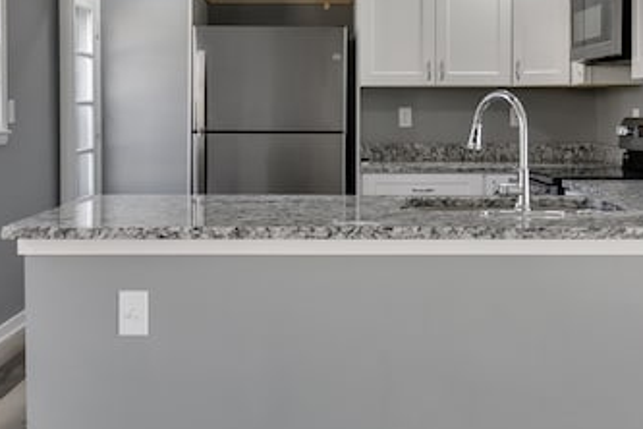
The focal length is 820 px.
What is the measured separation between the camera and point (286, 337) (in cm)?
219

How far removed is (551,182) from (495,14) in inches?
46.9

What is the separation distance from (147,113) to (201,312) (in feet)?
14.1

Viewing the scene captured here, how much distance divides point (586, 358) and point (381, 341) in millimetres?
538

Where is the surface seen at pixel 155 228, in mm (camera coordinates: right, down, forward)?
(-424, 36, 2086)

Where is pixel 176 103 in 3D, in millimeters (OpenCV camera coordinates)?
(-1115, -855, 6214)

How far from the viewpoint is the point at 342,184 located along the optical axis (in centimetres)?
426

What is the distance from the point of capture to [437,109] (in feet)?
15.9

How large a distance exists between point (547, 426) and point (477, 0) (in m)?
2.74

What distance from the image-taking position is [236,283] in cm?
217

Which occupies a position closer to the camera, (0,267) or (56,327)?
(56,327)

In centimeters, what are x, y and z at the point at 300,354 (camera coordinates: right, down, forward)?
(-6, 37, 219)

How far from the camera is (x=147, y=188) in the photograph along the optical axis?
20.6 feet

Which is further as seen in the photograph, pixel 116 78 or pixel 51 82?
pixel 116 78

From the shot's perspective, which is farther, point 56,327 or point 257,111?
point 257,111

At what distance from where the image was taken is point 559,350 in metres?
2.20

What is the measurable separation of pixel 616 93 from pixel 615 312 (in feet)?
8.72

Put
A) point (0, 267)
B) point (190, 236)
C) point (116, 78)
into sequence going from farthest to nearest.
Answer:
point (116, 78) > point (0, 267) > point (190, 236)

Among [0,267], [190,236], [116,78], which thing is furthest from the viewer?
[116,78]

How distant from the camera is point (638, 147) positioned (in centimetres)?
393

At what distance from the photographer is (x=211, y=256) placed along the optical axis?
2.15 metres

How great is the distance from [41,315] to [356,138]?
2509 millimetres

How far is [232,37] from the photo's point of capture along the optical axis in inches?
162
